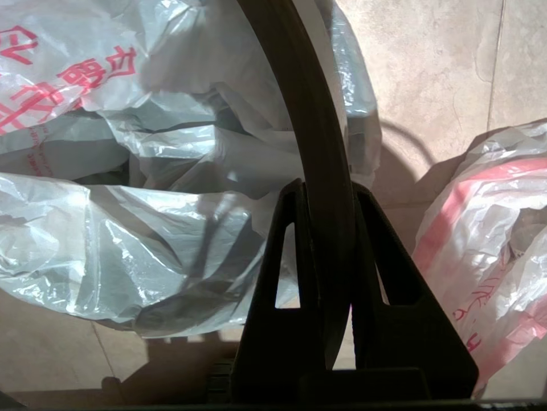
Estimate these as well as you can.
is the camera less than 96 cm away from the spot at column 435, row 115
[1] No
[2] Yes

[2] Yes

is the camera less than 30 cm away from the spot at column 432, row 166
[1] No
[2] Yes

[1] No

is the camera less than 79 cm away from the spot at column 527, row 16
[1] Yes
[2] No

[1] Yes

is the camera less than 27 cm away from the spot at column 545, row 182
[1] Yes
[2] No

[2] No

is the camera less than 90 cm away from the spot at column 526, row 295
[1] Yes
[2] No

[1] Yes

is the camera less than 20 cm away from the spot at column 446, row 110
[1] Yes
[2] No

[2] No

